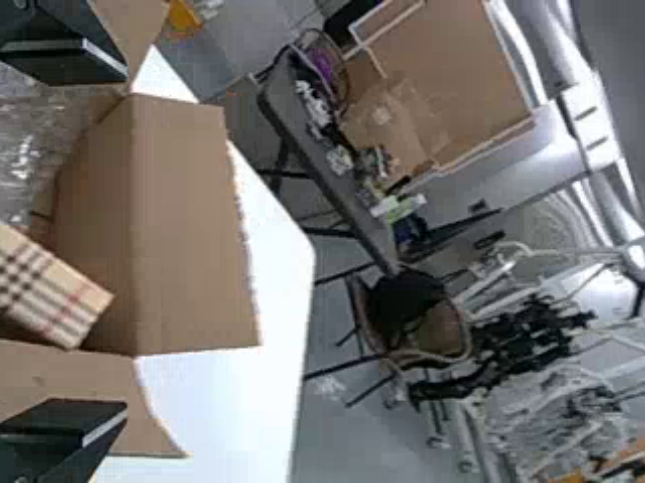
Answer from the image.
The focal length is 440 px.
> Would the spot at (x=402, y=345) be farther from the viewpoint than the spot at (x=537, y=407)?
no
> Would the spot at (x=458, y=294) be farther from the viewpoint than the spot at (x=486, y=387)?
yes
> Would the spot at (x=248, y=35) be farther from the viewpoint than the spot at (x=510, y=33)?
no
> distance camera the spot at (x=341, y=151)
roughly 1.5 metres
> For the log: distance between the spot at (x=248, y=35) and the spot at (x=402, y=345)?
roughly 2.5 metres
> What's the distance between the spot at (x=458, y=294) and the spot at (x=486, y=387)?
roughly 0.8 metres
